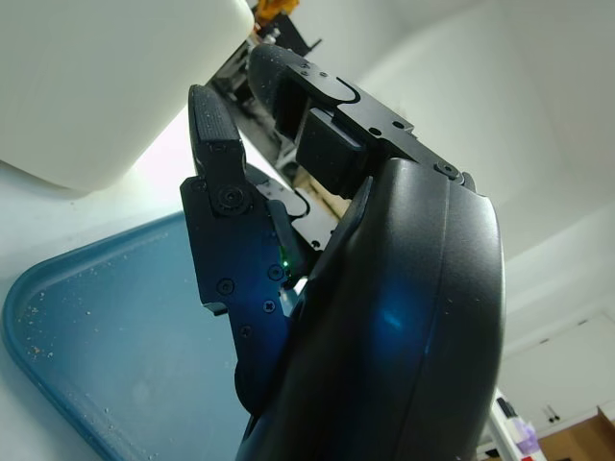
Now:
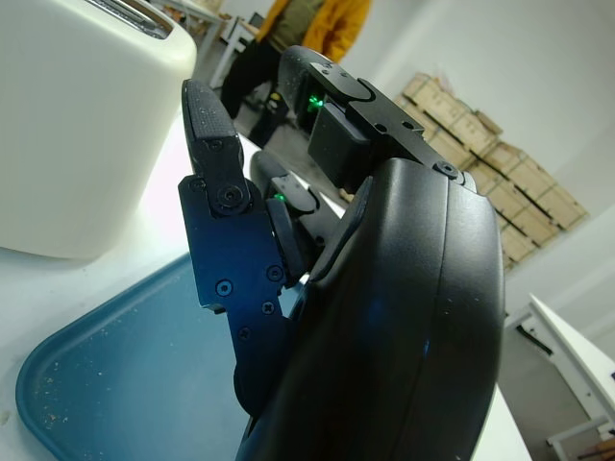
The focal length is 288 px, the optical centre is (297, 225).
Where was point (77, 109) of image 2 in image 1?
[142, 28]
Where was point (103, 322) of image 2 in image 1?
[92, 261]
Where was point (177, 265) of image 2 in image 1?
[166, 222]
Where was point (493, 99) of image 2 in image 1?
[438, 145]
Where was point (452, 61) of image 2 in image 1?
[412, 103]
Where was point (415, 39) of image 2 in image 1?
[386, 74]
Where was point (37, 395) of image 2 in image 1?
[20, 323]
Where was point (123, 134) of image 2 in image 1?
[175, 69]
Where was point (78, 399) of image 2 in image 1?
[64, 335]
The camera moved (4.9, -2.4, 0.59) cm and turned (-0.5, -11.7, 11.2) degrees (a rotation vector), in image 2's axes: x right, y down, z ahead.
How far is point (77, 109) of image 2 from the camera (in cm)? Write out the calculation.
Match in image 1: (142, 28)
Lens distortion: small
Corrected for the turn = (142, 28) rotated by (0.5, 11.7, -11.2) degrees = (179, 68)
Shift in x = 179 − 77 = 102 px
Pixels from centre = 179 − 297 = -118 px
Depth = (focal length × move right − pixels from centre × move ahead) / shift = (288 × 4.9 − (-118) × 0.59) / 102 = (1411.2 − (-69.62)) / 102 = 1480.82 / 102 = 14.5 cm
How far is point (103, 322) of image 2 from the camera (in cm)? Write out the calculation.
Match in image 1: (92, 261)
Lens distortion: small
Corrected for the turn = (92, 261) rotated by (0.5, 11.7, -11.2) degrees = (179, 284)
Shift in x = 179 − 103 = 76 px
Pixels from centre = 179 − 297 = -118 px
Depth = (focal length × move right − pixels from centre × move ahead) / shift = (288 × 4.9 − (-118) × 0.59) / 76 = (1411.2 − (-69.62)) / 76 = 1480.82 / 76 = 19.5 cm
